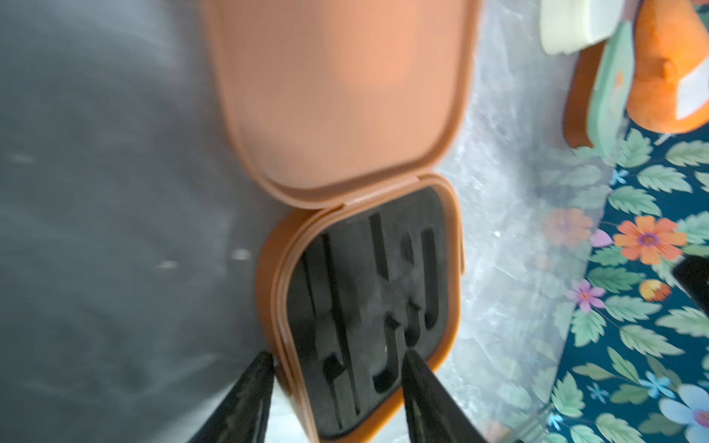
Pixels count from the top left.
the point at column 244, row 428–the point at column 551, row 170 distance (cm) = 34
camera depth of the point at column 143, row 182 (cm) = 7
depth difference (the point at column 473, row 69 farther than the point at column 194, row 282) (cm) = 7
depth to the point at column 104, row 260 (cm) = 7
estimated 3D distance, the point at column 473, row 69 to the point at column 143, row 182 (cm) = 17
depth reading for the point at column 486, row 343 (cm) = 24
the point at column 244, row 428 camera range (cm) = 7
